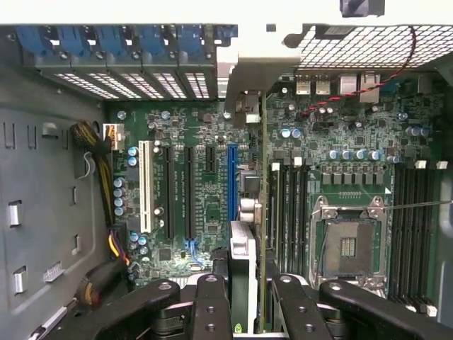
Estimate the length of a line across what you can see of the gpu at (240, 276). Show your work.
Physical size ≈ 1.2 cm
Edges: (229, 277), (256, 276)
Apparent size = √((256 - 229)² + (277 - 276)²) = 27 px
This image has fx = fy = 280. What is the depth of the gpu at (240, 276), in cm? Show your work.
Depth = focal length × physical size / apparent size = 280 × 1.2 / 27 = 12.4 cm
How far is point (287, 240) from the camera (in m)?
0.274
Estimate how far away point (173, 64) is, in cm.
15.7
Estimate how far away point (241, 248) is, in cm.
13.0
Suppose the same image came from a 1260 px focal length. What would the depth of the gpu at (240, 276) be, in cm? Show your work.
Depth = focal length × physical size / apparent size = 1260 × 1.2 / 27 = 56.0 cm
